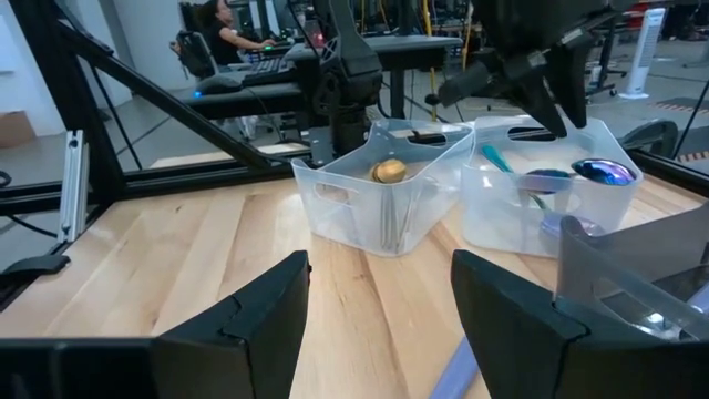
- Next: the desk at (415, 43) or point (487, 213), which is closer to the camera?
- Point (487, 213) is closer.
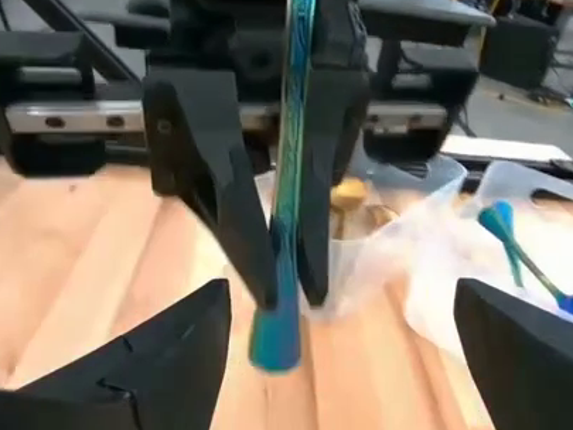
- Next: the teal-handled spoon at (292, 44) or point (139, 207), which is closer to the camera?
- The teal-handled spoon at (292, 44) is closer.
